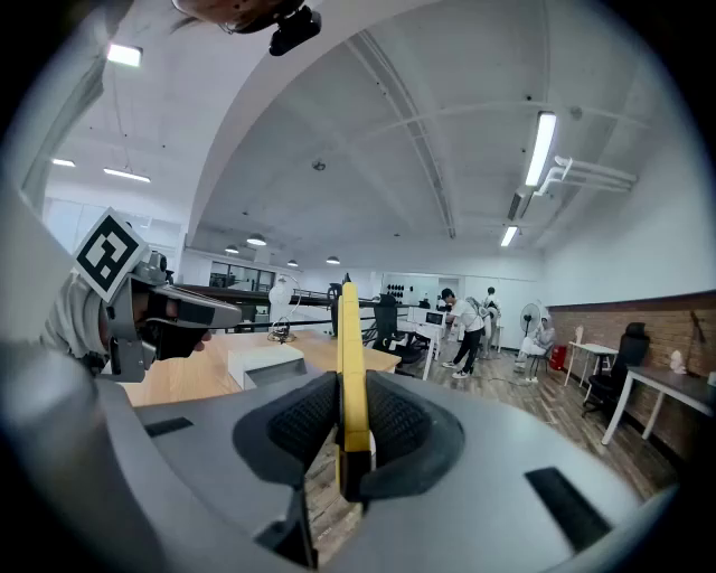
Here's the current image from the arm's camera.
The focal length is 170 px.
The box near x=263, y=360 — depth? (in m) 0.50 m
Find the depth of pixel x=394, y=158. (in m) 2.39 m
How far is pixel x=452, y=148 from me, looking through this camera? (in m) 1.85 m
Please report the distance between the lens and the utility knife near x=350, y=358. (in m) 0.10 m
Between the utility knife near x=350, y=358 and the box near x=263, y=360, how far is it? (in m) 0.54 m
